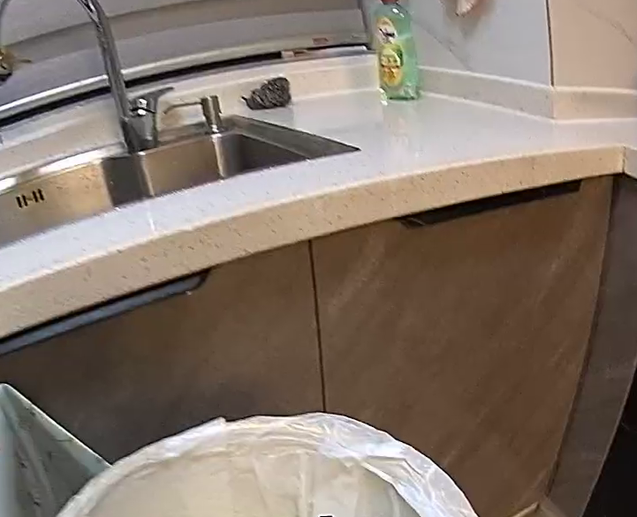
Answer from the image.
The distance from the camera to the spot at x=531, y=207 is 656 mm.
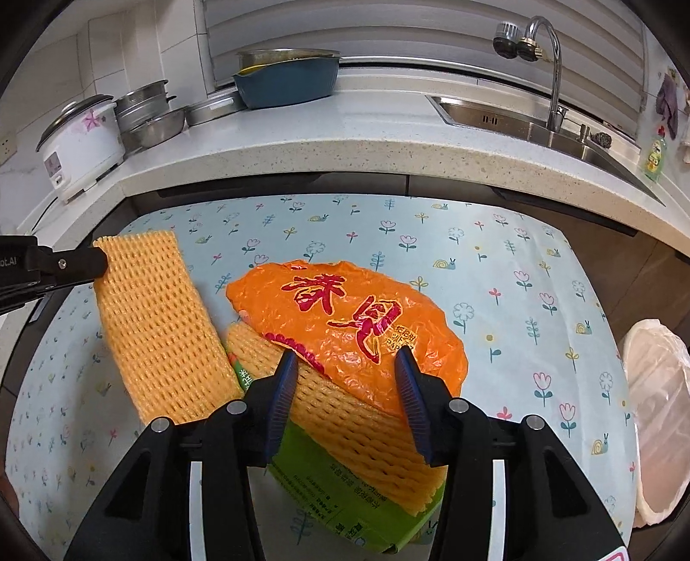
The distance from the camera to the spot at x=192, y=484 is 105 mm.
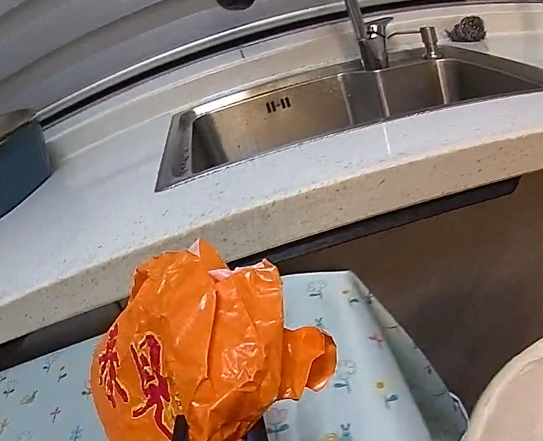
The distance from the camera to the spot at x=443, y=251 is 411 mm.
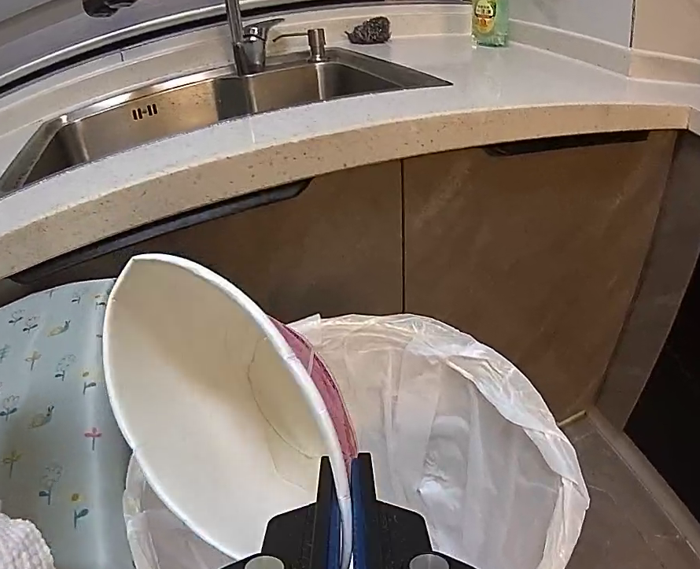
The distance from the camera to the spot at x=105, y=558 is 186 mm.
